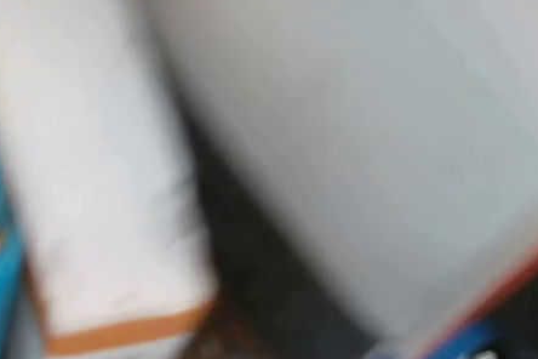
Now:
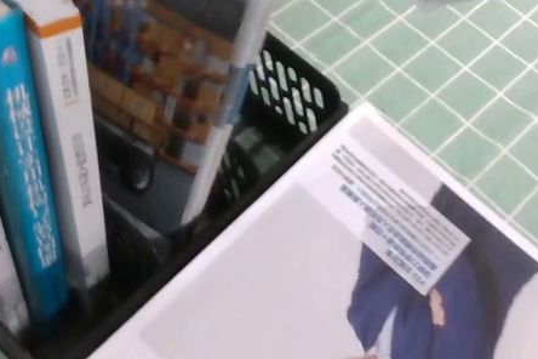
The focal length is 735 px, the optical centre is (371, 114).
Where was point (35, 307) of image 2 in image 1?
out of view
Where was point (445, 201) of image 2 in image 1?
out of view
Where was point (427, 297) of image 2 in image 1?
out of view
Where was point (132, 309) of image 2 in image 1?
out of view
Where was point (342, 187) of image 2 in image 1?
out of view
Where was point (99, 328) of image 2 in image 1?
out of view
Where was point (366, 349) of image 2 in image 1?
out of view
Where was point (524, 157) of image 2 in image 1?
out of view
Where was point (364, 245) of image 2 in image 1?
out of view
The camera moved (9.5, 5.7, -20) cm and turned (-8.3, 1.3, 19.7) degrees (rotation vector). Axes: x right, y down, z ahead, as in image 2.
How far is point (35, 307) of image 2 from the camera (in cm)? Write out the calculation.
Match in image 1: out of view, so can't triangulate
Depth ≈ 42.3 cm
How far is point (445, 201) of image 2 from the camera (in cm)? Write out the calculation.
Match in image 1: out of view, so can't triangulate
Depth ≈ 46.6 cm
